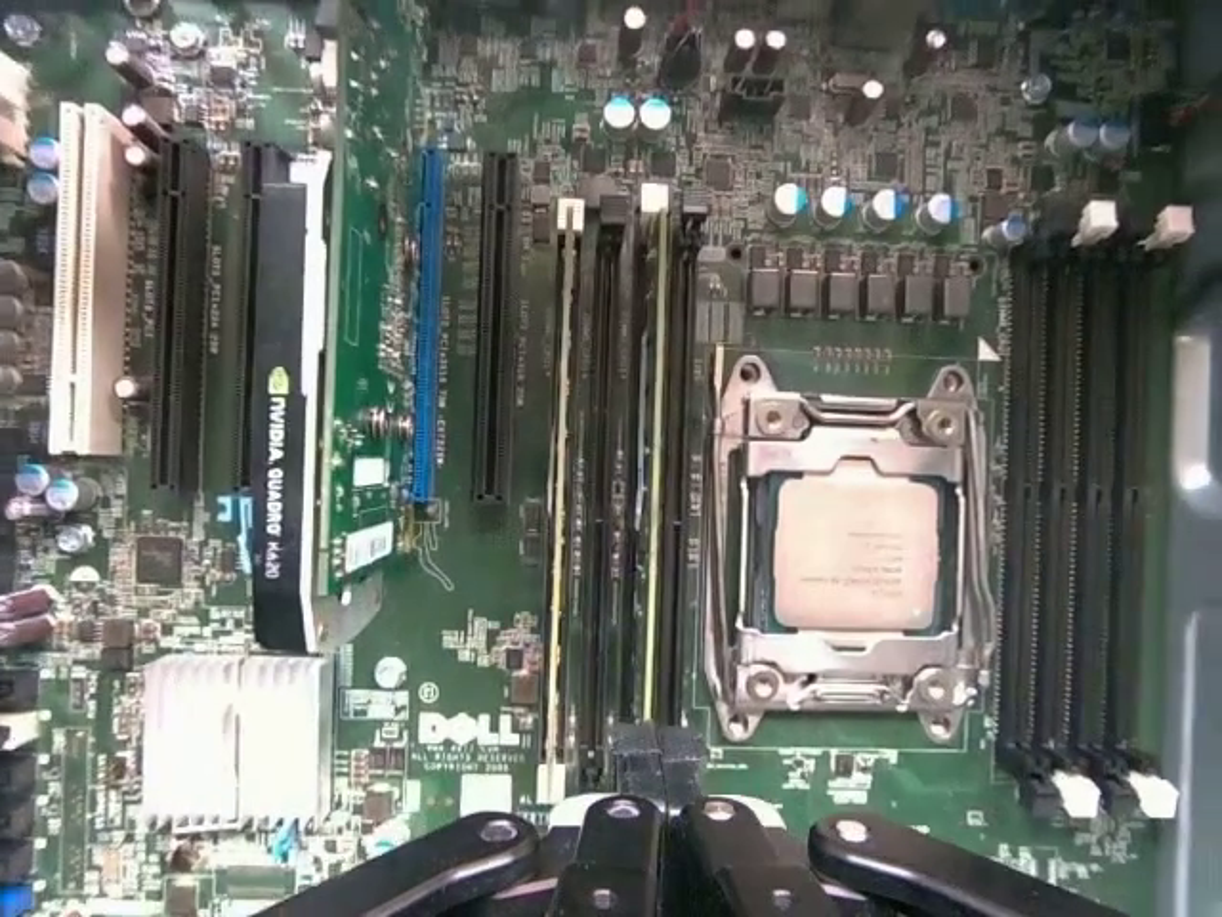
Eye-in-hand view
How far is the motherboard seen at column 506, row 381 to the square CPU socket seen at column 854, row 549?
~101 millimeters
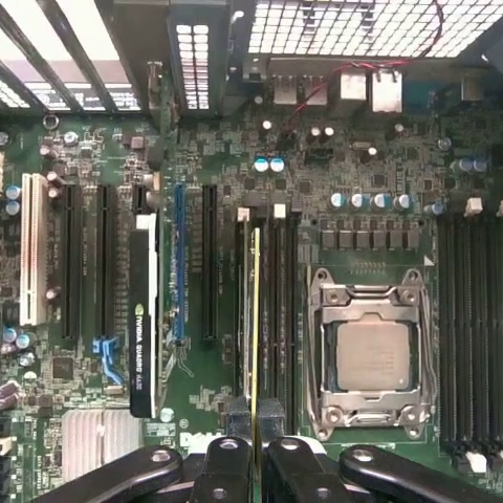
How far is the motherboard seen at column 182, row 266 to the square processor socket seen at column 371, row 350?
~121 millimeters
